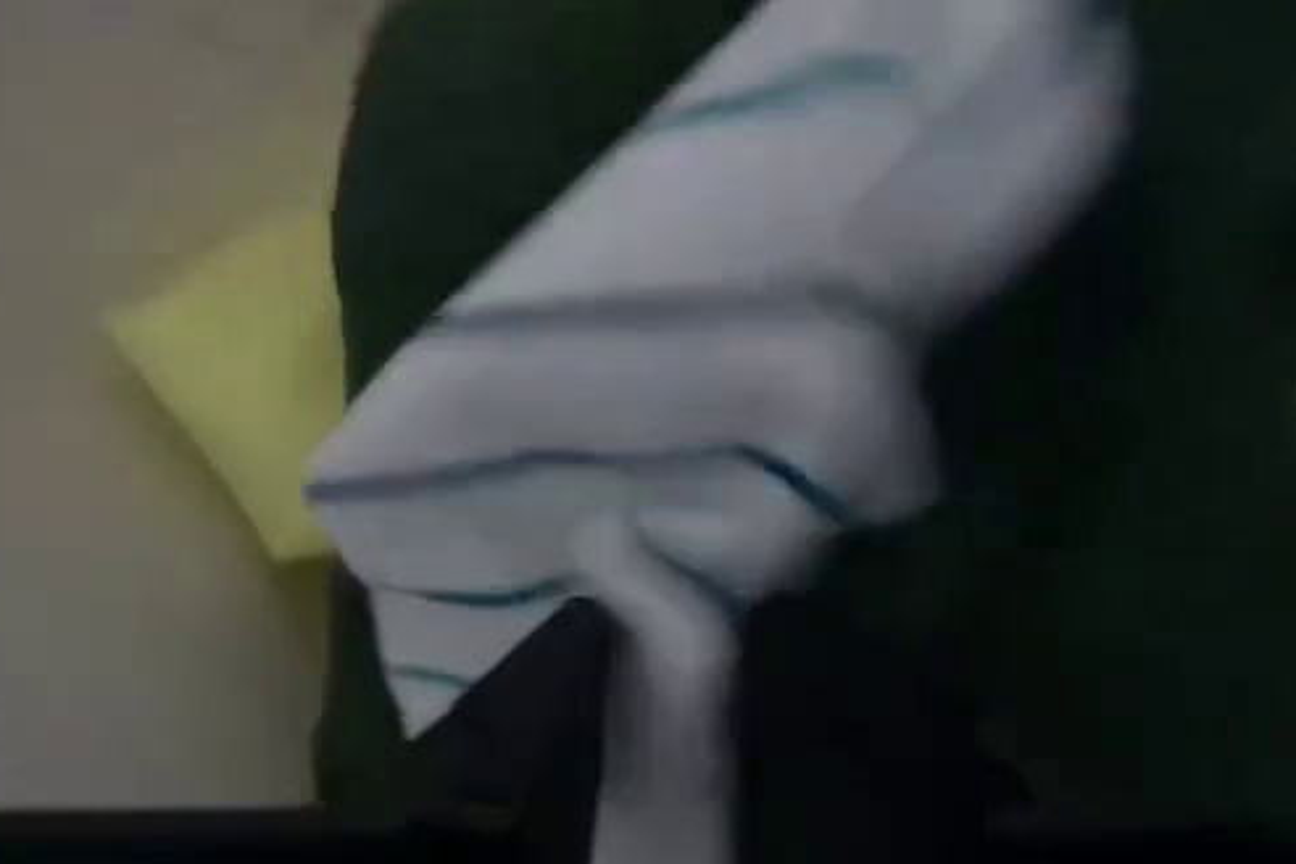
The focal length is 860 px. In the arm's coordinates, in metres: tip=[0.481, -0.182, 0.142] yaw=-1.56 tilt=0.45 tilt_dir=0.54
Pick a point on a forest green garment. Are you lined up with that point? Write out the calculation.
Forest green garment: pixel (1073, 528)
Where the gripper would land: (681, 623)
Offset right in the picture ~ 0.048 m
Offset up in the picture ~ 0.012 m
Picture right, in the arm's axes = (cos(yaw), sin(yaw)) = (cos(-1.56), sin(-1.56)) = (0.011, -1.000)
Picture up, in the arm's axes = (-sin(yaw), cos(yaw)) = (1.000, 0.011)
Move = offset right * picture right + offset up * picture up = 0.048 * (0.011, -1.000) + 0.012 * (1.000, 0.011) = (0.013, -0.048) m
Goal = tip + move = (0.481, -0.182) + (0.013, -0.048) = (0.494, -0.230) m
Distance to move = sqrt(0.013**2 + (-0.048)**2) = 0.050 m
Lined up (within 0.02 m)? 0.050 >= 0.02, so no
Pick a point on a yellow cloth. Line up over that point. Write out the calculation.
Yellow cloth: pixel (241, 383)
Where the gripper would land: (681, 623)
Offset right in the picture ~ -0.106 m
Offset up in the picture ~ 0.041 m
Picture right, in the arm's axes = (cos(yaw), sin(yaw)) = (cos(-1.56), sin(-1.56)) = (0.011, -1.000)
Picture up, in the arm's axes = (-sin(yaw), cos(yaw)) = (1.000, 0.011)
Move = offset right * picture right + offset up * picture up = -0.106 * (0.011, -1.000) + 0.041 * (1.000, 0.011) = (0.040, 0.106) m
Goal = tip + move = (0.481, -0.182) + (0.040, 0.106) = (0.521, -0.076) m
Distance to move = sqrt(0.040**2 + 0.106**2) = 0.113 m
Lined up to begin with (within 0.02 m)? 0.113 >= 0.02, so no
